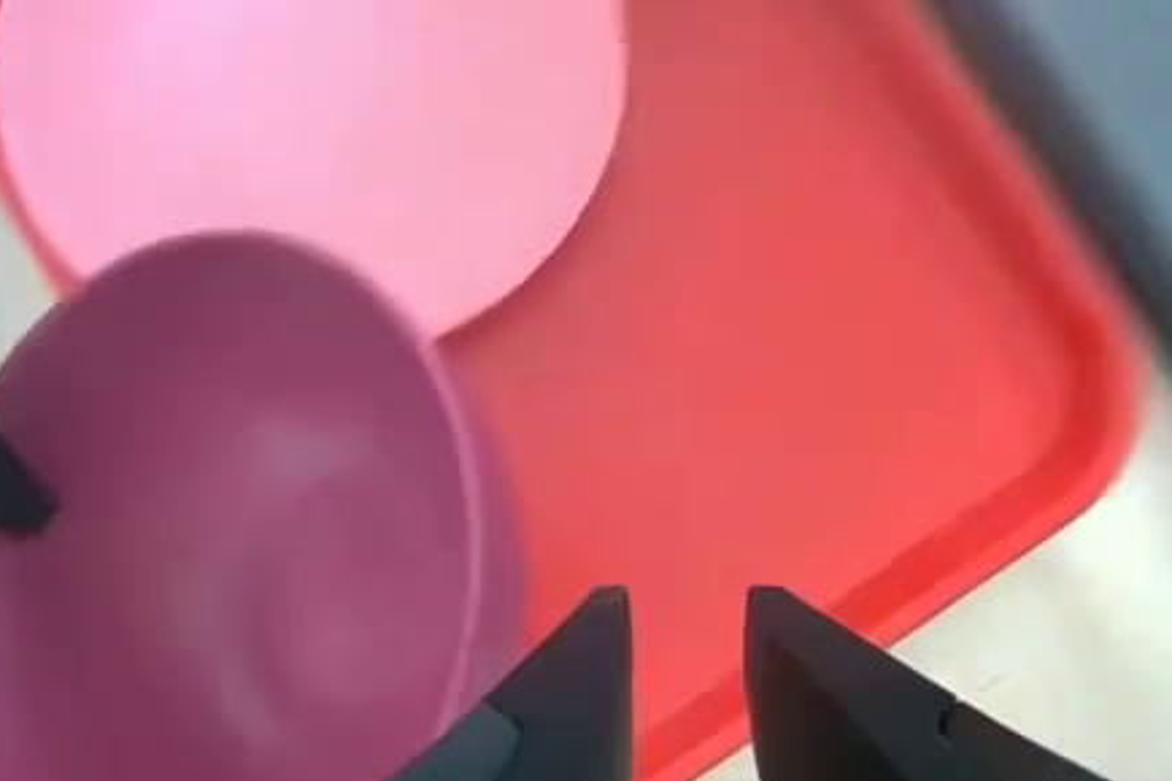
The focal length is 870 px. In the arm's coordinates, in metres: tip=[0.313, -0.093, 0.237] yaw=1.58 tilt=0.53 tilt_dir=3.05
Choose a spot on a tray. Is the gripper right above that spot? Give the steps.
Tray: pixel (800, 374)
Where the gripper would land: (580, 627)
Error right in the picture: about 0.089 m
Error up in the picture: about 0.102 m
Picture right, in the arm's axes = (cos(yaw), sin(yaw)) = (cos(1.58), sin(1.58)) = (-0.009, 1.000)
Picture up, in the arm's axes = (-sin(yaw), cos(yaw)) = (-1.000, -0.009)
Move = error right * picture right + error up * picture up = 0.089 * (-0.009, 1.000) + 0.102 * (-1.000, -0.009) = (-0.103, 0.088) m
New position = tip + move = (0.313, -0.093) + (-0.103, 0.088) = (0.210, -0.005) m
Length of the move = sqrt((-0.103)^2 + 0.088^2) = 0.135 m
Lined up (within 0.02 m)? 0.135 >= 0.02, so no
